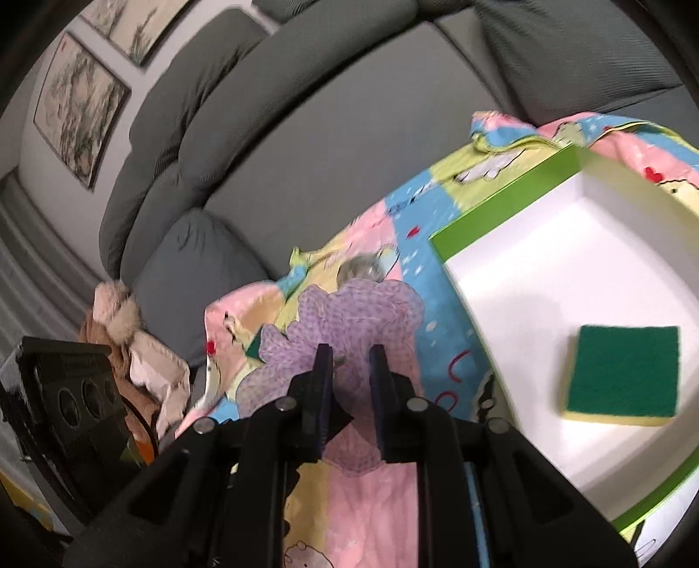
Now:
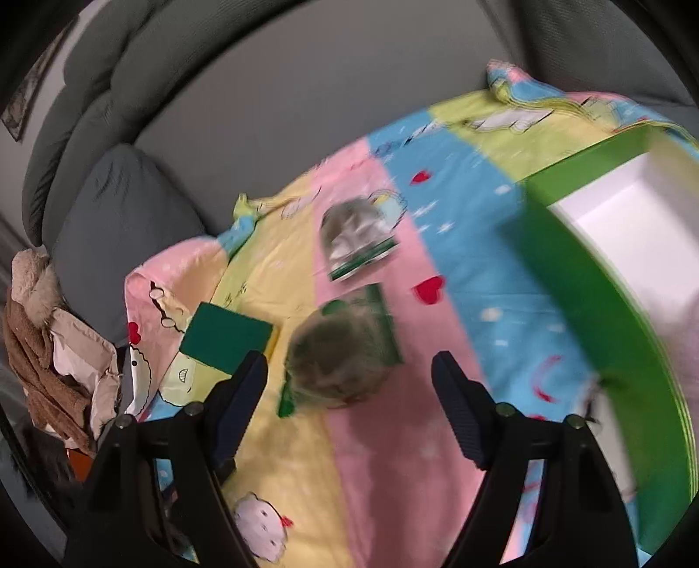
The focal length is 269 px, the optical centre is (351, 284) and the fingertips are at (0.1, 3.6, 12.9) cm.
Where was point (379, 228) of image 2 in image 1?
[370, 275]
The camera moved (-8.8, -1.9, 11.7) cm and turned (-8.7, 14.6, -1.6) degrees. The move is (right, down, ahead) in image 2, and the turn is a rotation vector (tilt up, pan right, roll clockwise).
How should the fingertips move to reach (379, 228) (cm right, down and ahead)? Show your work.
In image 1: (370, 275)
Lens distortion: small
Without the rotation = (370, 275) rotated by (8.7, -14.6, 1.6) degrees = (301, 232)
Shift in x = 301 - 379 = -78 px
Pixels from centre = 301 - 351 = -50 px
Depth = (focal length * move right - pixels from centre * move ahead) / shift = (269 * (-8.8) - (-50) * 11.7) / (-78) = (-2367.2 - (-585)) / (-78) = -1782.2 / (-78) = 22.8 cm
Right of the camera = (x - centre x) * depth / focal length = (379 - 351) * 22.8 / 269 = 2.4 cm
Down from the camera = (y - centre y) * depth / focal length = (228 - 284) * 22.8 / 269 = -4.7 cm
Offset = (right, down, depth) - fingertips = (2.4, -4.7, 22.8) - (0.1, 3.6, 12.9) = (2.3, -8.3, 9.9) cm
Between the fingers? no
